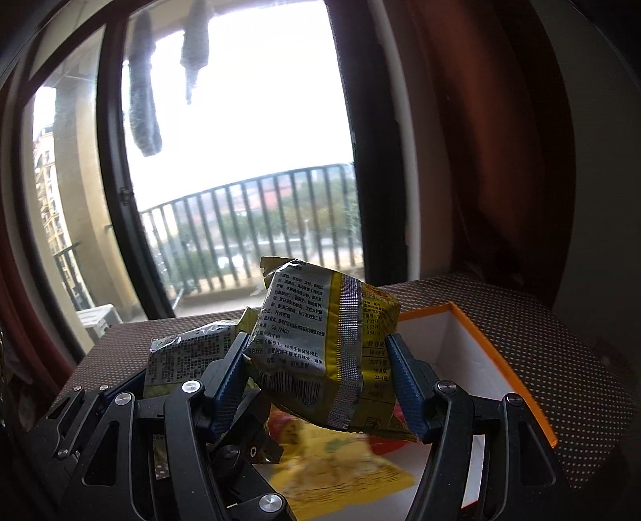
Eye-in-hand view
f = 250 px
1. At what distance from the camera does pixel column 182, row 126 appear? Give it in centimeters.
Its depth is about 52.0 cm.
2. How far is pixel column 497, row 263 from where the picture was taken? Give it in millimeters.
Pixel column 497, row 263 sits about 469 mm away.
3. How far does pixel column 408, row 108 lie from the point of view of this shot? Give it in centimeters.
I'd say 43.9 cm.
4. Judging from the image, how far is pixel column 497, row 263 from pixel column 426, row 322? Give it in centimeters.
About 33.6 cm, straight-line.
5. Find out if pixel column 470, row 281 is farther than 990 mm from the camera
no
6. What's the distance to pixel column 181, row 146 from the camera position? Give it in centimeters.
The depth is 54.9 cm.
